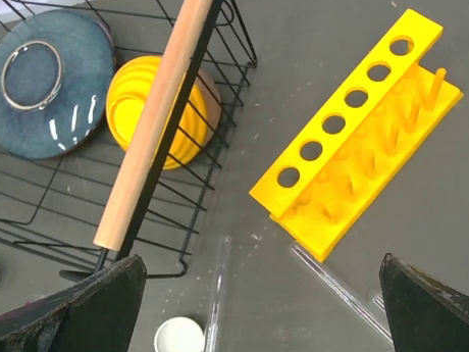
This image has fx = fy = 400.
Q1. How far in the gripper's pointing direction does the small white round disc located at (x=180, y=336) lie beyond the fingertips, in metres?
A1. 0.093

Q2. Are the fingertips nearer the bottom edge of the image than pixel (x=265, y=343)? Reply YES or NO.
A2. NO

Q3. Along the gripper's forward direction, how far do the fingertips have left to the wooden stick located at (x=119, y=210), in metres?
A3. 0.096

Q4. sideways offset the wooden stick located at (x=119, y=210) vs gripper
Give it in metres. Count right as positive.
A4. -0.101

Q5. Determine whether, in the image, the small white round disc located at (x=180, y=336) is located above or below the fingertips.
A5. below

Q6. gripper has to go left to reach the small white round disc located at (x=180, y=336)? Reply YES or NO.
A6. YES

